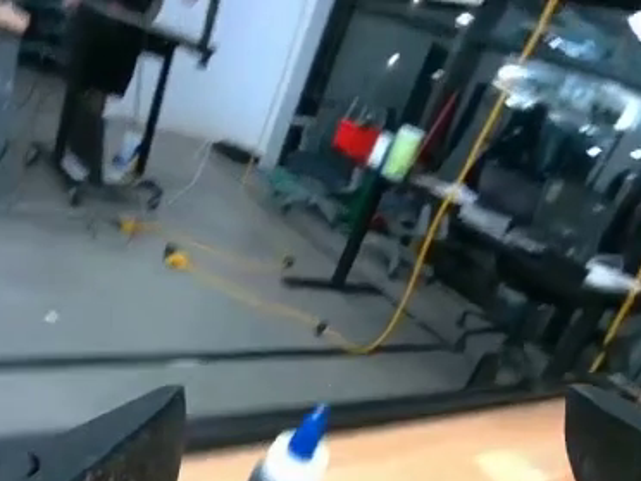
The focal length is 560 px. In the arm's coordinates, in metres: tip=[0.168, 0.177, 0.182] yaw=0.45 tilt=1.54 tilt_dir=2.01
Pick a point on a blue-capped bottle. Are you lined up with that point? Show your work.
Blue-capped bottle: pixel (286, 480)
Spot straight below the gripper: below the picture
Offset right in the picture ≈ 0.022 m
Offset up in the picture ≈ 0.113 m
Picture right, in the arm's axes = (cos(yaw), sin(yaw)) = (cos(0.45), sin(0.45)) = (0.900, 0.435)
Picture up, in the arm's axes = (-sin(yaw), cos(yaw)) = (-0.435, 0.900)
Move = offset right * picture right + offset up * picture up = 0.022 * (0.900, 0.435) + 0.113 * (-0.435, 0.900) = (-0.029, 0.111) m
Target = tip + move = (0.168, 0.177) + (-0.029, 0.111) = (0.139, 0.288) m
Distance to move = sqrt((-0.029)^2 + 0.111^2) = 0.115 m
Lined up (within 0.02 m)? 0.115 >= 0.02, so no
